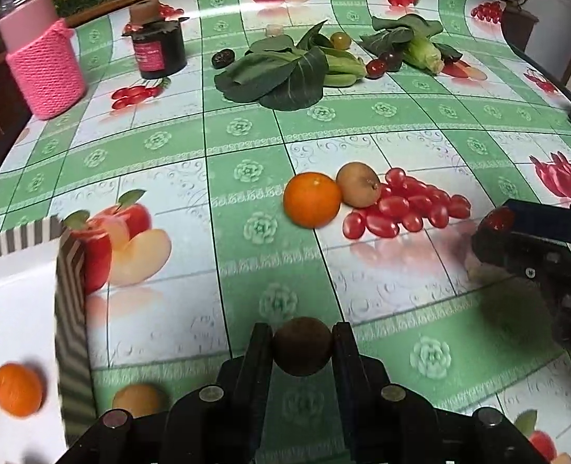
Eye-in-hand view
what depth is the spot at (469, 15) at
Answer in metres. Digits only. 0.414
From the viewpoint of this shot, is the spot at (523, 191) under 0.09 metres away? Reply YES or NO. NO
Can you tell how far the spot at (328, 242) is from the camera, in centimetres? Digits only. 18.3
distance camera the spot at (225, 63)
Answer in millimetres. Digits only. 311
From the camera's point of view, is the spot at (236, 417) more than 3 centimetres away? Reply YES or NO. YES
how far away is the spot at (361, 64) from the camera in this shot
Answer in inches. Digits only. 10.9
